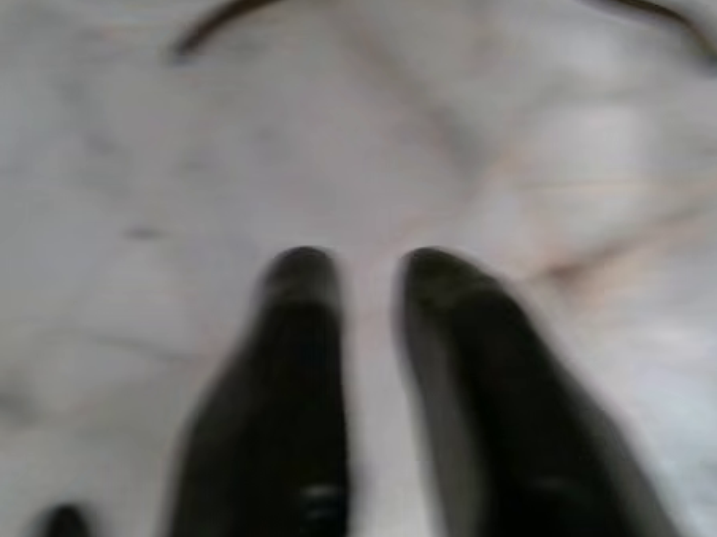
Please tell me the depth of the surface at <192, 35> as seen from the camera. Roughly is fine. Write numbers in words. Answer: seven hundred forty-one millimetres
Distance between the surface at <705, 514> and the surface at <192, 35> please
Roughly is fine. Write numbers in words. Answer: seven hundred forty millimetres
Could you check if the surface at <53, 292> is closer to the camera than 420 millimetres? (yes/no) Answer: no
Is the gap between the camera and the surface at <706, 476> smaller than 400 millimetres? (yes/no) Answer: no
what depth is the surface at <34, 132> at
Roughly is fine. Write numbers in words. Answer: seven hundred seventy-seven millimetres
